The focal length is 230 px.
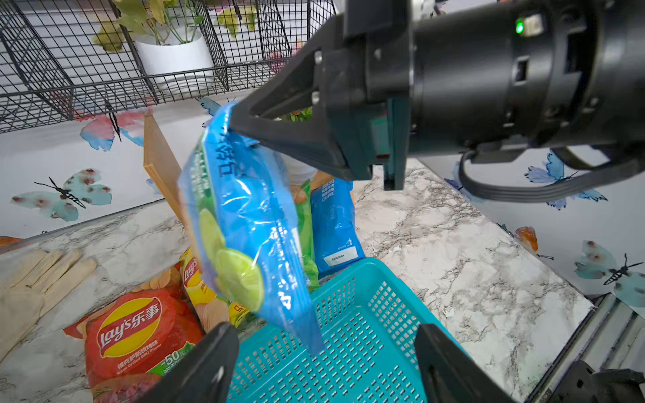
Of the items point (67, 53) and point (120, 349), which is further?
point (67, 53)

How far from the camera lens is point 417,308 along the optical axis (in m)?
0.35

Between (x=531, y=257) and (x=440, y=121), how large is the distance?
68.6 cm

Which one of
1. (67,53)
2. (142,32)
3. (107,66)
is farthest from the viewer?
(107,66)

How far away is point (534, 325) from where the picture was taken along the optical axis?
45.7 cm

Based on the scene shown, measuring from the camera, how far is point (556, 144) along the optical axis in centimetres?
8.3

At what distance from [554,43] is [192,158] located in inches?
6.78

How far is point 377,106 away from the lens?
3.04 inches

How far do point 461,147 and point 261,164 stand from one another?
0.353ft

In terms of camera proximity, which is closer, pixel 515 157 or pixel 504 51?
pixel 504 51

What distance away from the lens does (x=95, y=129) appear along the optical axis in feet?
1.46

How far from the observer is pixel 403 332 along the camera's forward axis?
380 millimetres

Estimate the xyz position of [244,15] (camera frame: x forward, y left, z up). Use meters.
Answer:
(0.448, 0.161, 0.353)

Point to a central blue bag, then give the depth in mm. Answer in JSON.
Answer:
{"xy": [244, 216], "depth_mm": 132}

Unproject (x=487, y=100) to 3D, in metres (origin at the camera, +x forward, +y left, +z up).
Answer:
(0.077, -0.056, 0.034)

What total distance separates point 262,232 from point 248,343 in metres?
0.24

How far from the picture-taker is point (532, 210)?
58.4cm

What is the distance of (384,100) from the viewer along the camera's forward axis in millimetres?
75
